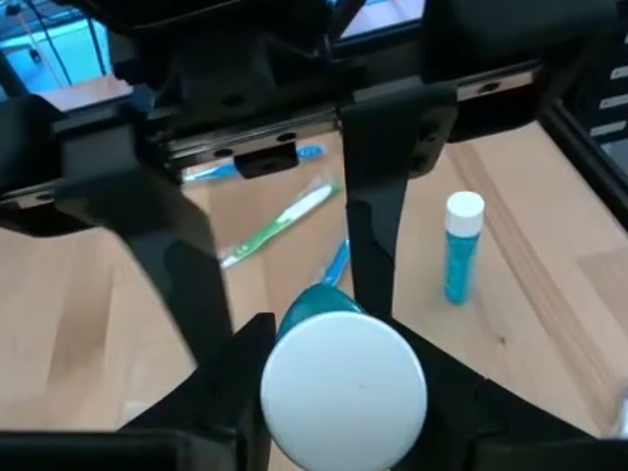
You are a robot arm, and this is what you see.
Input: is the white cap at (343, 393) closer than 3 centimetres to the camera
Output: No
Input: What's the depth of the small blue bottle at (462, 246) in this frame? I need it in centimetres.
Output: 32.8
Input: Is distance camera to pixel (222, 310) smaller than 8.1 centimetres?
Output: No
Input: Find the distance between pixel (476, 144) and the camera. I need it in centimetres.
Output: 48.5
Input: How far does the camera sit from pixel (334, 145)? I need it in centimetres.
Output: 51.3
